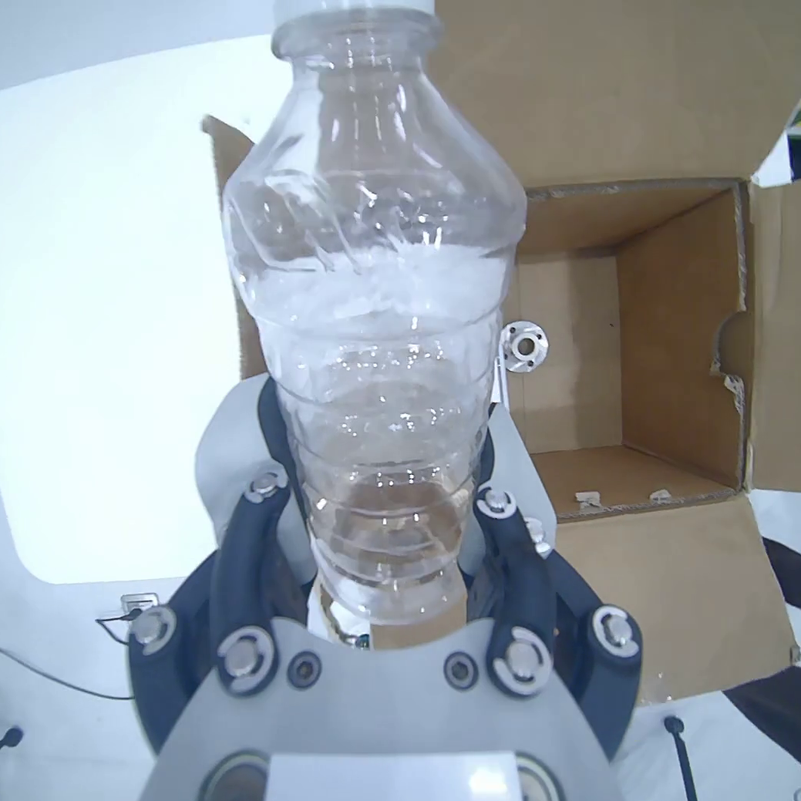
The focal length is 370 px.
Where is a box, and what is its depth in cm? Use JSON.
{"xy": [678, 324], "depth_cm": 31.6}
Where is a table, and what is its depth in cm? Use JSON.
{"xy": [99, 307], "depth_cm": 40.0}
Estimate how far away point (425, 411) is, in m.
0.087
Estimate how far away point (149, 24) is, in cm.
36.0
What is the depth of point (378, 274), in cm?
7.2
